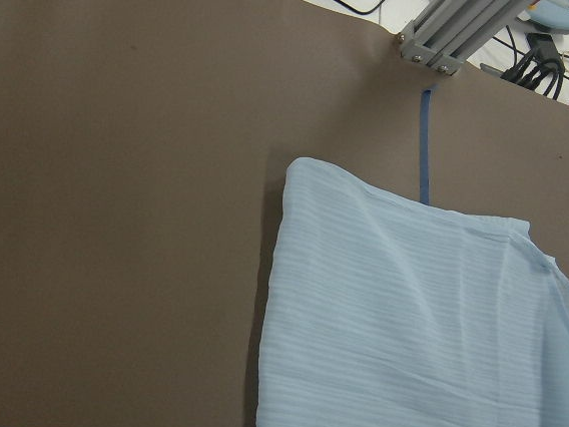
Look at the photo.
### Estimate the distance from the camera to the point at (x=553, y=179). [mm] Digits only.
503

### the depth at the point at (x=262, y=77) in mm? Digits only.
407

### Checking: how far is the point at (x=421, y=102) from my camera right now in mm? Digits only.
466

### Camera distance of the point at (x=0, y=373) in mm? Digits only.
269

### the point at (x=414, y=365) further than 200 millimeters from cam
yes

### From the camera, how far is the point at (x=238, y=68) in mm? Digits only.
401

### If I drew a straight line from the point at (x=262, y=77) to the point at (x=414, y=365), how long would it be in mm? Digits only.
270

